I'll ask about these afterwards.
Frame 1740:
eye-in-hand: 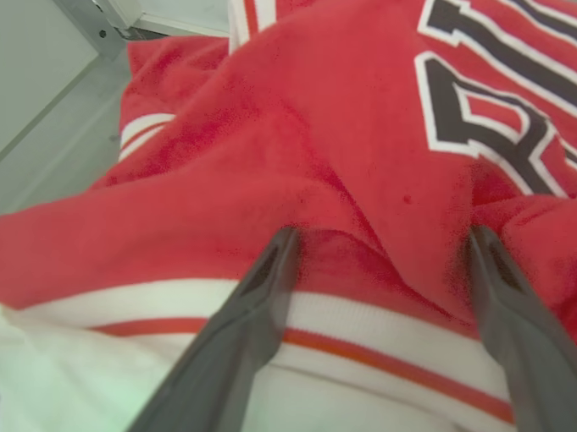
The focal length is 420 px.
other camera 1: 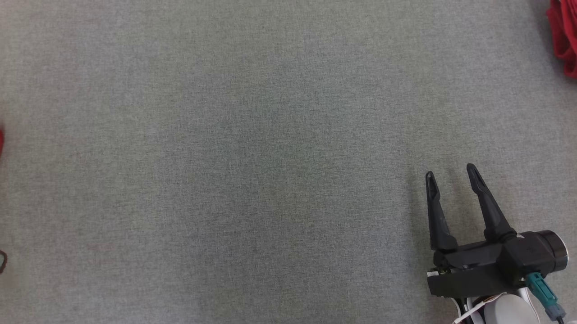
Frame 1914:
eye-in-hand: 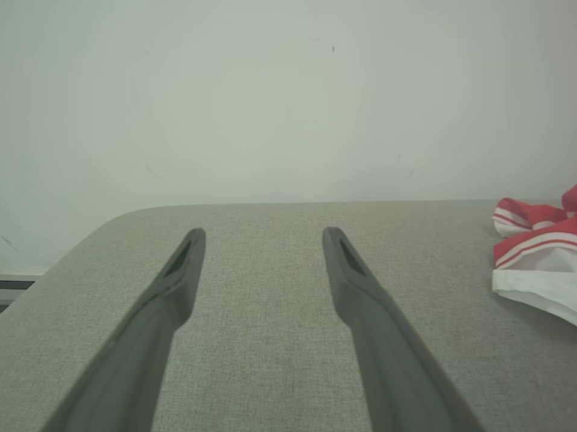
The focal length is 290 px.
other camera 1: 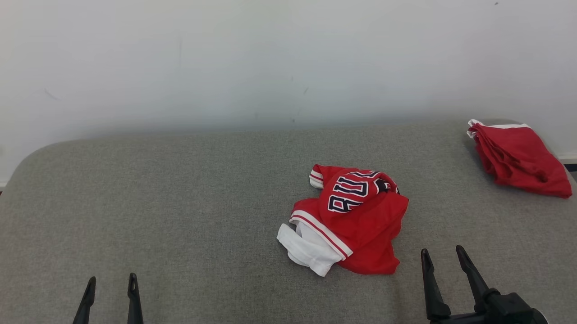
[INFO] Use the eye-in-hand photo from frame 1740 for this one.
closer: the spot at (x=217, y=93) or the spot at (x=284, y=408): The spot at (x=284, y=408)
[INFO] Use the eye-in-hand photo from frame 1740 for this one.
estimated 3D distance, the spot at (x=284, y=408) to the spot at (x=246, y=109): 8.9 cm
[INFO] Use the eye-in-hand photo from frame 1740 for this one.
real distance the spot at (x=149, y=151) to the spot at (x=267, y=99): 4.0 cm
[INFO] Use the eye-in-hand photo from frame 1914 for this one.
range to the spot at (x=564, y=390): 21.2 cm
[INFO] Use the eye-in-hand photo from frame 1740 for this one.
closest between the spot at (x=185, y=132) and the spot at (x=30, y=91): The spot at (x=185, y=132)
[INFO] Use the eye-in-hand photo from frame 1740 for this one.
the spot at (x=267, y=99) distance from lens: 13.3 cm
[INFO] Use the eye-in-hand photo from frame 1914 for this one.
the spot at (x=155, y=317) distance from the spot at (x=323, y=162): 60.3 cm
